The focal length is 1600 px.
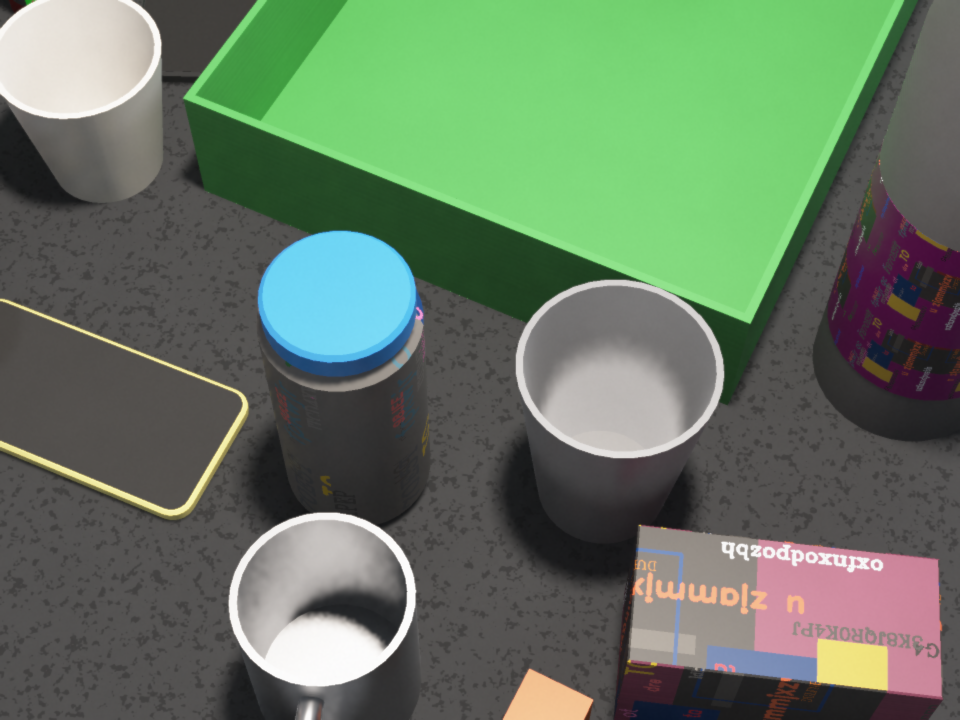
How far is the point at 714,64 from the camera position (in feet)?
2.952

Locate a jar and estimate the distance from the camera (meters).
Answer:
(347,374), 0.633 meters

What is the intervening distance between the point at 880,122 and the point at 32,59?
1.498 ft

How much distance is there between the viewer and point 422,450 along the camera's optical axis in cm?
72.6

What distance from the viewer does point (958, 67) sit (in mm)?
587

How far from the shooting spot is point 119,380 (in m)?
0.785

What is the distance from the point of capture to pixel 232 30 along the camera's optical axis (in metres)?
0.905

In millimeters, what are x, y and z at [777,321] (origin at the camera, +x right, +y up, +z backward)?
(152, 20, -814)

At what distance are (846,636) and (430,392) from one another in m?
0.245

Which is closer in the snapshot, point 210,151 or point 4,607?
point 4,607

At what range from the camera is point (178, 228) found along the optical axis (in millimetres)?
843

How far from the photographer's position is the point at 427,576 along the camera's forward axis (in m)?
0.740

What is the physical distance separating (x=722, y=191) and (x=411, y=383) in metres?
0.265

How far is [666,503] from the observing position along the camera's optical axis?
761 millimetres

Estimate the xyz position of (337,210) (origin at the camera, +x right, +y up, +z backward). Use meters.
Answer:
(-0.072, 0.076, -0.810)

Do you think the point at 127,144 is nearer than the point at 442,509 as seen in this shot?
No

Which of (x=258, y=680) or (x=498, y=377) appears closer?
(x=258, y=680)

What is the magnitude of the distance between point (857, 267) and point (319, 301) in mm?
245
